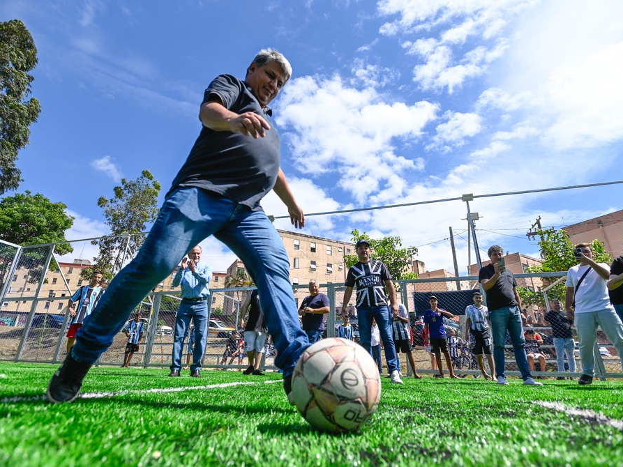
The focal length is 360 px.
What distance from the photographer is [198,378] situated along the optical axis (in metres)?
5.33

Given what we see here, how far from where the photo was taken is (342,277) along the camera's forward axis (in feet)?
186

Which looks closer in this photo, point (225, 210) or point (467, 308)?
point (225, 210)

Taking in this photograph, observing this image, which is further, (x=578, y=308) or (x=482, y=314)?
(x=482, y=314)

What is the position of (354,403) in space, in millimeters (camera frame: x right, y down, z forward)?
(173, 697, 1464)

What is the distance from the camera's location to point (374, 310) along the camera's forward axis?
5.92 meters

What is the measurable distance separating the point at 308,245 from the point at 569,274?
49650 millimetres

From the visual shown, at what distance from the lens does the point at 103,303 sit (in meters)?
1.91

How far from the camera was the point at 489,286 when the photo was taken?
588 cm

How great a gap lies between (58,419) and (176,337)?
5215 mm

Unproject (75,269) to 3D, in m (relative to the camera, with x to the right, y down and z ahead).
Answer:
(-42.07, 6.39, 62.28)

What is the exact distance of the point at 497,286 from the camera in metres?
5.98

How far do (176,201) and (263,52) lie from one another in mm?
1313

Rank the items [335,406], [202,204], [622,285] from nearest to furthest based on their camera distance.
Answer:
[335,406]
[202,204]
[622,285]

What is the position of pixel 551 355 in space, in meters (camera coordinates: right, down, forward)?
(7.73, 3.93, 11.68)

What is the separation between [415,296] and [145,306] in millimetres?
10006

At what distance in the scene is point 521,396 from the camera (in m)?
3.34

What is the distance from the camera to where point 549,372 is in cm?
742

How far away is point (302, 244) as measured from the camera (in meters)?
54.7

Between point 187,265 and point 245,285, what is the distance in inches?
1419

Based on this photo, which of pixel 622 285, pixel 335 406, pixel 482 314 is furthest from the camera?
pixel 482 314

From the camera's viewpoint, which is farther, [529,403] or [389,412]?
[529,403]

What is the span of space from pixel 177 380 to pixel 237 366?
5.23 metres
